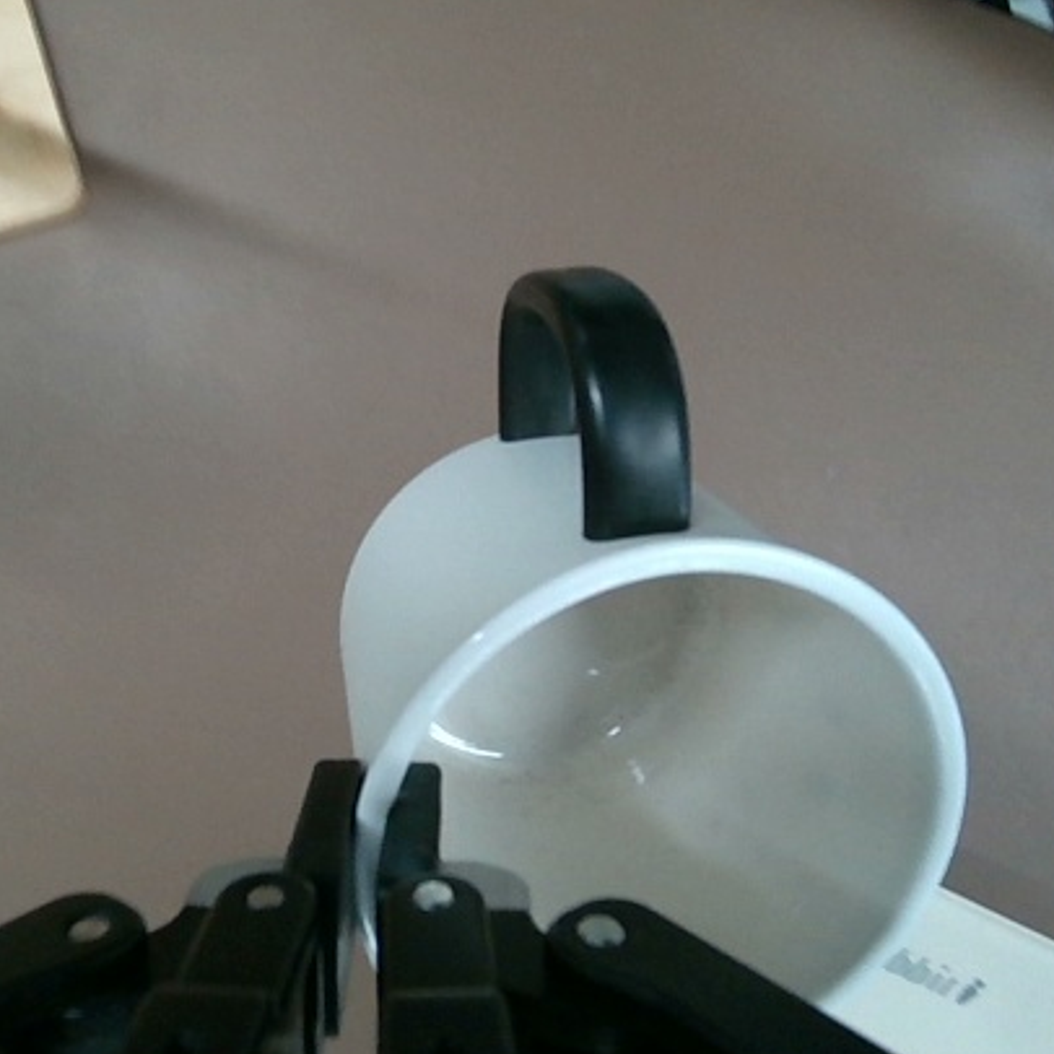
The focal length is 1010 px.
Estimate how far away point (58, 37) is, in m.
0.49
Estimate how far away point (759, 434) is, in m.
0.51
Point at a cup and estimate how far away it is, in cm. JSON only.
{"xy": [673, 712], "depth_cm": 21.8}
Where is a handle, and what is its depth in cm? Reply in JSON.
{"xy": [588, 359], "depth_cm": 13.9}
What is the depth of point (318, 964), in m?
0.12
